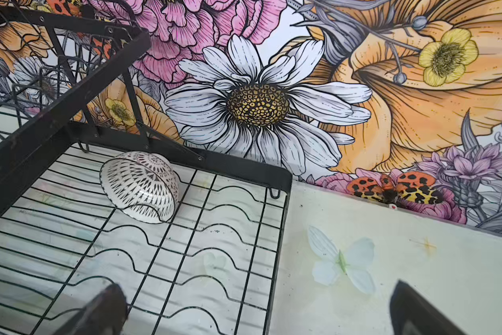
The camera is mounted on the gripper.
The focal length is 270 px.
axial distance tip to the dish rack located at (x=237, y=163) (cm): 31.6
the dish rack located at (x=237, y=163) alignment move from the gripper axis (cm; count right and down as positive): [-2.7, 13.4]
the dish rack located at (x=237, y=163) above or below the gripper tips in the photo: above
